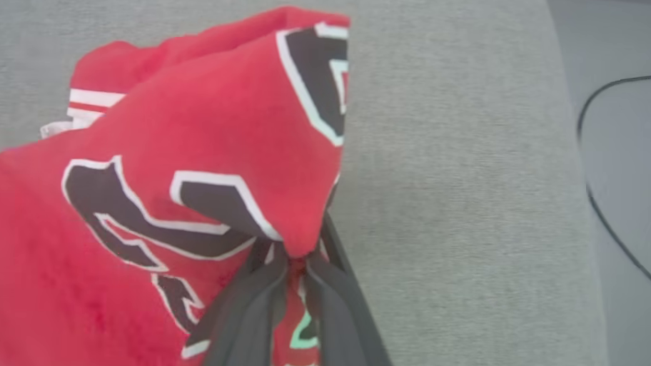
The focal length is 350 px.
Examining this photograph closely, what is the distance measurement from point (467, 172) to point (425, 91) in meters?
0.064

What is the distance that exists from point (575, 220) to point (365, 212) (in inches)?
5.52

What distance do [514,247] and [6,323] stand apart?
284 millimetres

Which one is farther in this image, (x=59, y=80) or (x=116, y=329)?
(x=59, y=80)

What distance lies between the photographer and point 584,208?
0.251 meters

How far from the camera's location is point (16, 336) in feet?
0.499

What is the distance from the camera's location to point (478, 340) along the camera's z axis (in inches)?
8.86

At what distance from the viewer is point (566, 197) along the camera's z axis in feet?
0.823

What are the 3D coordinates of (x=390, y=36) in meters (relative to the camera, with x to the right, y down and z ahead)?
(0.050, -0.113, 0.267)

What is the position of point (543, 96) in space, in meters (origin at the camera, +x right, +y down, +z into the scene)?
(0.159, -0.064, 0.266)

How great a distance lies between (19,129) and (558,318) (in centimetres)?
36.8

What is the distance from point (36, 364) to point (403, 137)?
24.0 centimetres

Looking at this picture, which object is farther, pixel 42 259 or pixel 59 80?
pixel 59 80

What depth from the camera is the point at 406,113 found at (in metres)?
0.251

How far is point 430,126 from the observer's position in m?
0.251

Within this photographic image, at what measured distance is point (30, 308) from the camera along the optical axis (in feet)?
0.503

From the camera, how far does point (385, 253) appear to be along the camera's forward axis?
22.7 cm

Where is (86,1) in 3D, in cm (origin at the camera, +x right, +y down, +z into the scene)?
(-18.6, -14.1, 24.1)

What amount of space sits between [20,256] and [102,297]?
4.3cm

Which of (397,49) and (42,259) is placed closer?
(42,259)

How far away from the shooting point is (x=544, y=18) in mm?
286
